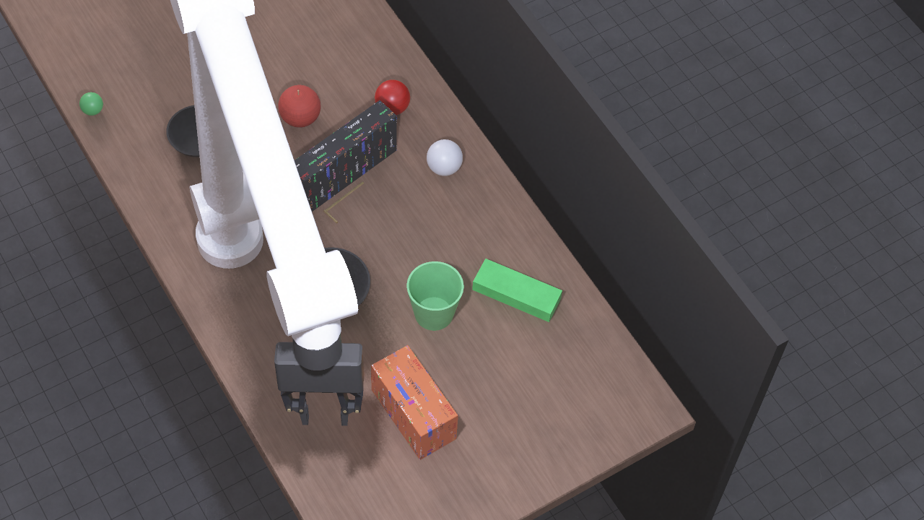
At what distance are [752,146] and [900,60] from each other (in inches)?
17.43

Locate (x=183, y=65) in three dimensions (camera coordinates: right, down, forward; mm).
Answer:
(-453, -317, 2728)

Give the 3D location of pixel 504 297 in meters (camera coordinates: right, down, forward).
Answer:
(0.064, 0.056, 2.504)

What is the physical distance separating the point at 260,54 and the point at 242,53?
882 mm

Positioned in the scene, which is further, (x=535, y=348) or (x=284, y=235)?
(x=535, y=348)

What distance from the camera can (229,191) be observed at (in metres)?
2.359

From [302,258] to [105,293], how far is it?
1.683m

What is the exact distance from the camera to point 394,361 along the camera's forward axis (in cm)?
237.3

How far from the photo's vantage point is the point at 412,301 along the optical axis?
2425 mm

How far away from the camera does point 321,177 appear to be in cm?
253.6

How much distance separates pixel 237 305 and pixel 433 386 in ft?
1.140

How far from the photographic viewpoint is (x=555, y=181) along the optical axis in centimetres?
278.4

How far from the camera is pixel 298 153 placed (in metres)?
2.647

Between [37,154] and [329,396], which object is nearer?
[329,396]

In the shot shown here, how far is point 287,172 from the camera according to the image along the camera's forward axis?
1872mm

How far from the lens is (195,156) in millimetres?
2606
